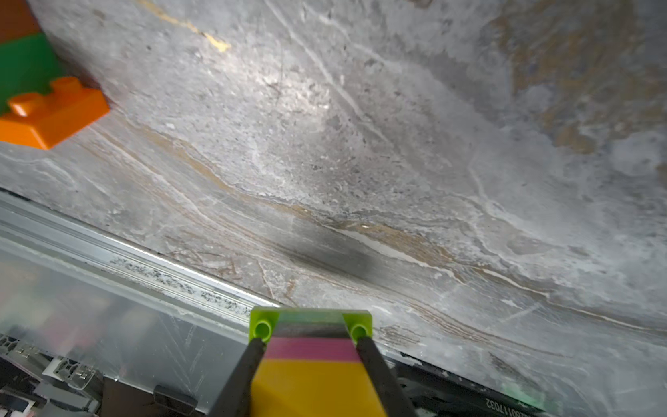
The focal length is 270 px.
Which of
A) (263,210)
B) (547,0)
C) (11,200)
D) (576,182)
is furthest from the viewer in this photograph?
(11,200)

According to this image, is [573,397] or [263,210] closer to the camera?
[263,210]

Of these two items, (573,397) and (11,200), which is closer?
(11,200)

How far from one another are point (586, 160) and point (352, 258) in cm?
10.3

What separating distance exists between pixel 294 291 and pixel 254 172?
94mm

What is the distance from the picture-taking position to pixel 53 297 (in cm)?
28.0

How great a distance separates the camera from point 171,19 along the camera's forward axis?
86 mm

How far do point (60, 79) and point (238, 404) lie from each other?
0.438 ft

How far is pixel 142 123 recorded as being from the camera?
0.380 feet

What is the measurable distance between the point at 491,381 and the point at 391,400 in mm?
200

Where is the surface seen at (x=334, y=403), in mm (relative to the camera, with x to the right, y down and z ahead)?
(0, 41, 62)

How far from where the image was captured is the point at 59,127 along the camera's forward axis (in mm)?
94

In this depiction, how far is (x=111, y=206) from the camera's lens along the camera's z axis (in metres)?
0.16

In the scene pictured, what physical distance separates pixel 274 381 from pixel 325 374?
13 millimetres

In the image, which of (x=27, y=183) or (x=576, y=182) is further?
(x=27, y=183)

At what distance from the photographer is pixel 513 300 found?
0.15m

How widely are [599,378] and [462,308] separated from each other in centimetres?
10.7

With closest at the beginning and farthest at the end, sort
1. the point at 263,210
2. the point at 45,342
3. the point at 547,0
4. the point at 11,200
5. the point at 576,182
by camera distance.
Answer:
the point at 547,0, the point at 576,182, the point at 263,210, the point at 11,200, the point at 45,342

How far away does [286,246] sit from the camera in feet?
0.51

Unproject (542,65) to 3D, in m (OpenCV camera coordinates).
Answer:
(0.060, -0.039, 0.082)

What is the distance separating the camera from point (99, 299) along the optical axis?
25.6cm

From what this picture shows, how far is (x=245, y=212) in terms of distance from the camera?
14.3cm

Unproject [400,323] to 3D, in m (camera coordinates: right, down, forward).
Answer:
(0.045, 0.073, 0.190)
